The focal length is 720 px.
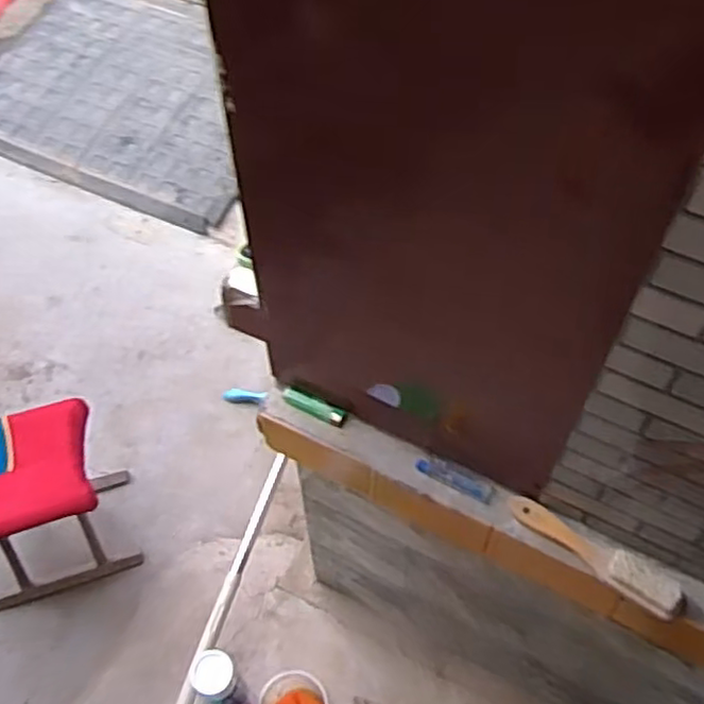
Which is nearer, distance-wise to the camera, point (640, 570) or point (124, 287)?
point (640, 570)

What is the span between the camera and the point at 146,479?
1.628 metres

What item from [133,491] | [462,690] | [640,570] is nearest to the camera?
[640,570]

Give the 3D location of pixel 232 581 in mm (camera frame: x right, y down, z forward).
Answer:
(-225, 432, 1327)

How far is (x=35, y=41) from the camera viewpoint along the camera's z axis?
242.0 cm

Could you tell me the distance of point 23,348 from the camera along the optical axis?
1791 millimetres

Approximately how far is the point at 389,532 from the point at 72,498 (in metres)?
0.585

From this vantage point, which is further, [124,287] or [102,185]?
[102,185]

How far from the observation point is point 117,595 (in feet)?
4.821

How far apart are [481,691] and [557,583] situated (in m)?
0.530

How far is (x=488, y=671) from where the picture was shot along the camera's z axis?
1.269m

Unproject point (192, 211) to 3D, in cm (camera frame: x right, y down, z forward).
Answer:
(-45.6, -39.7, 208.1)

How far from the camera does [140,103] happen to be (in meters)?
2.245

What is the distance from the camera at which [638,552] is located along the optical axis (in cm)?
71.7

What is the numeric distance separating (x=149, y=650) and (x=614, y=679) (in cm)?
88.3

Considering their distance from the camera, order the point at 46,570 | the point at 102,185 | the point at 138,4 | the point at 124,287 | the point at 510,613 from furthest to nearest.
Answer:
1. the point at 138,4
2. the point at 102,185
3. the point at 124,287
4. the point at 46,570
5. the point at 510,613

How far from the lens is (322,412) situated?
2.754 feet

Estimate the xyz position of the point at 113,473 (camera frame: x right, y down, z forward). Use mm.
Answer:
(-541, 277, 1620)

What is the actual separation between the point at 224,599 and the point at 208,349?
64.4 centimetres

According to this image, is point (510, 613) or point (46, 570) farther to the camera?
point (46, 570)

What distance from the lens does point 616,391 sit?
1.877 ft

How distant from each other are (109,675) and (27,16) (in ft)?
7.050

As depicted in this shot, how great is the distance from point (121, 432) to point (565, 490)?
4.071ft
